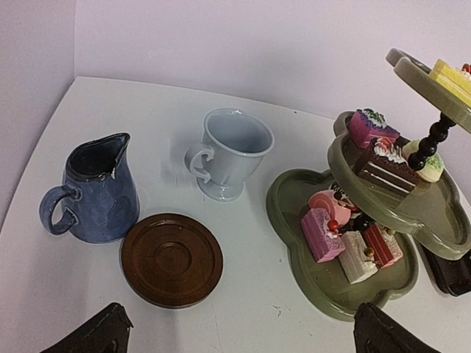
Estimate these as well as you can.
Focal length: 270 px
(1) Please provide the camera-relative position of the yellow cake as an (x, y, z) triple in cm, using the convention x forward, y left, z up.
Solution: 17.3, -18.6, 9.1
